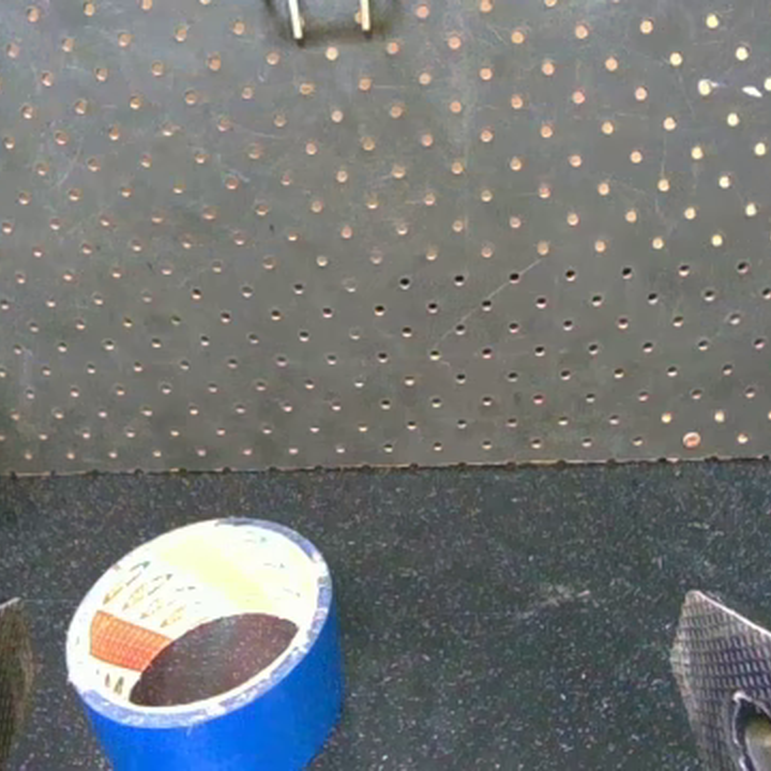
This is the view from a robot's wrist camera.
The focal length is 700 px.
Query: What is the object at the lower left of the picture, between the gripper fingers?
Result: It is a roll of blue tape.
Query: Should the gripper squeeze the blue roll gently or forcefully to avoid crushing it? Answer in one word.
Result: Gently
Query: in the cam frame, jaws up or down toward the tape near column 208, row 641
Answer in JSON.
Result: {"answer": "down"}
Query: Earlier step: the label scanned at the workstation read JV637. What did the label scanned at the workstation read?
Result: The scanned label read JV637.
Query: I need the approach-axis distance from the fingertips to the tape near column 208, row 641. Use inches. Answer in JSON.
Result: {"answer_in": 5}
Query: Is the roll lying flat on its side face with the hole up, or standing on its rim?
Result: Lying flat, hole facing up
